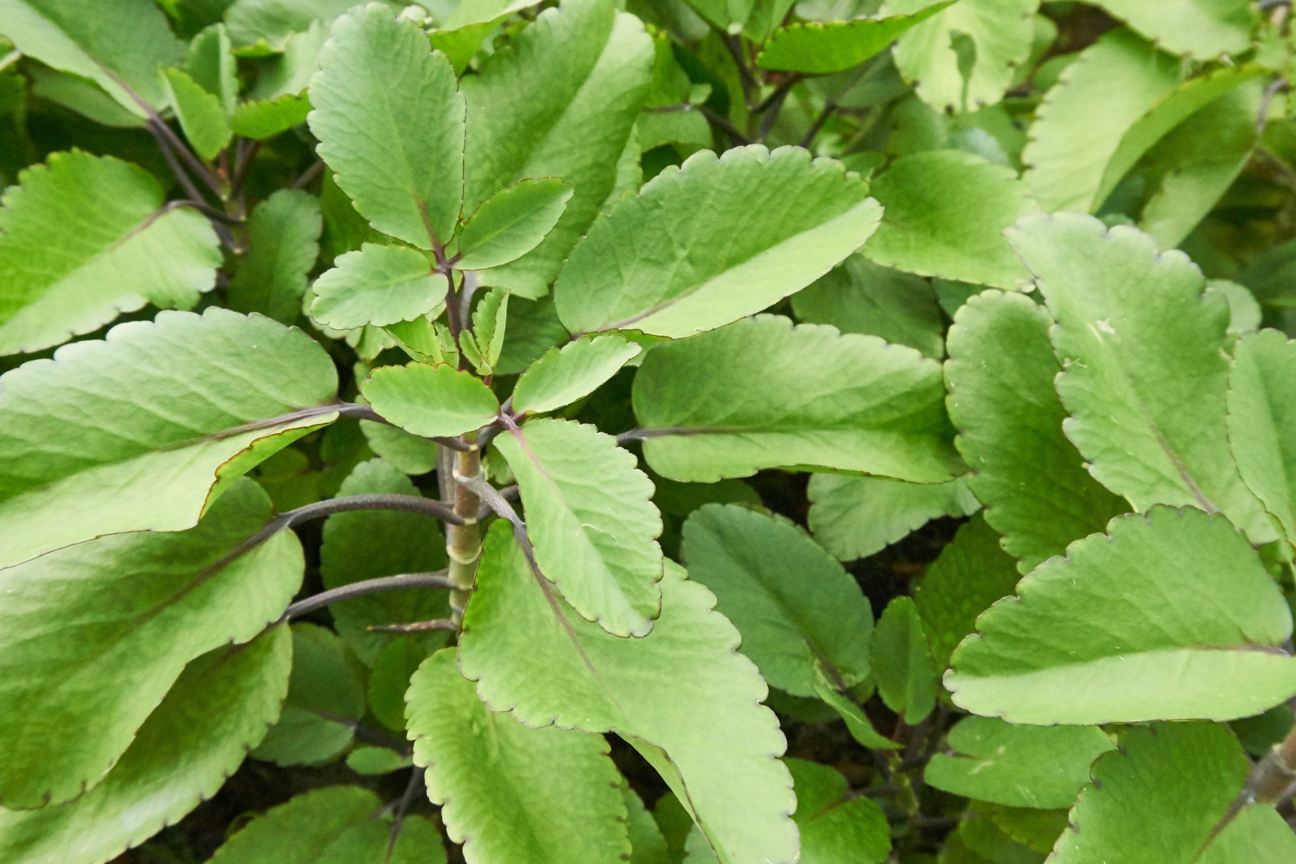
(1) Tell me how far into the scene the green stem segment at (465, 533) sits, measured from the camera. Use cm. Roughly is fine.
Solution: 38
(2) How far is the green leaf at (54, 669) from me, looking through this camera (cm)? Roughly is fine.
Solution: 34
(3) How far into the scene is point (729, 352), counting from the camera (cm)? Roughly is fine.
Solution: 38
